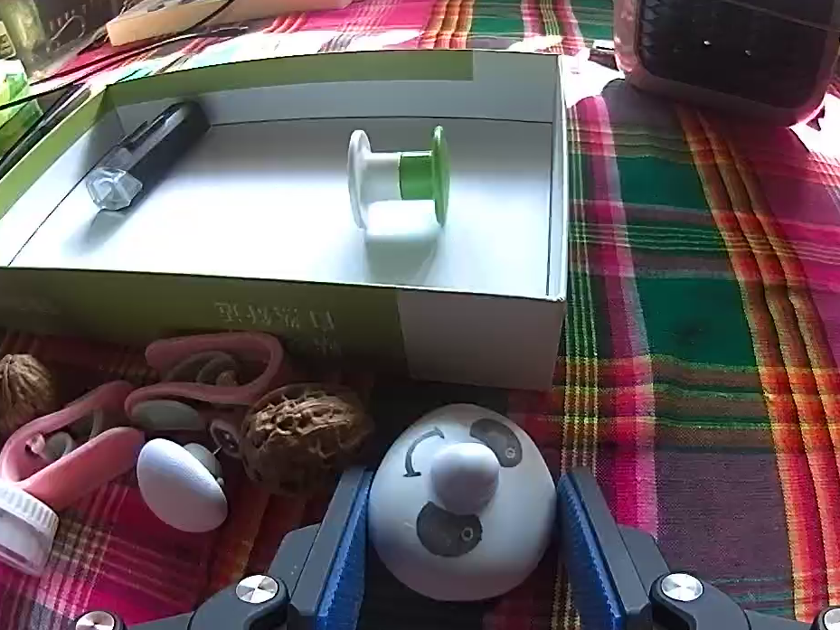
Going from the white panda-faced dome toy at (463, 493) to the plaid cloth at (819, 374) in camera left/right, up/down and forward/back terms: 11 cm to the right, 2 cm up and 4 cm forward.
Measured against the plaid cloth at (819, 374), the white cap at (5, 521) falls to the left in the image.
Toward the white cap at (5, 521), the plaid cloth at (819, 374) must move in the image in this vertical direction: down.
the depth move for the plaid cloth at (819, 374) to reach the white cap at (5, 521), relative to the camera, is closer
